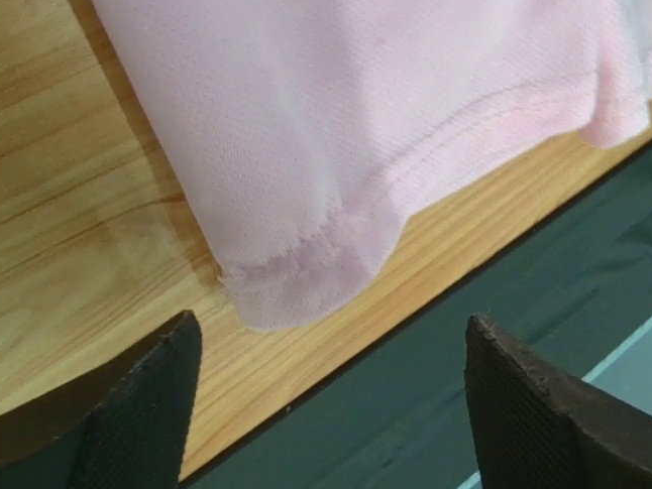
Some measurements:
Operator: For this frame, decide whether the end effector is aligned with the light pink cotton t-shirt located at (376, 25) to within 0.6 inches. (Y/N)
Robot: N.
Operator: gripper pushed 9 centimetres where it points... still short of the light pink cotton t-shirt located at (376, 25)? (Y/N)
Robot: N.
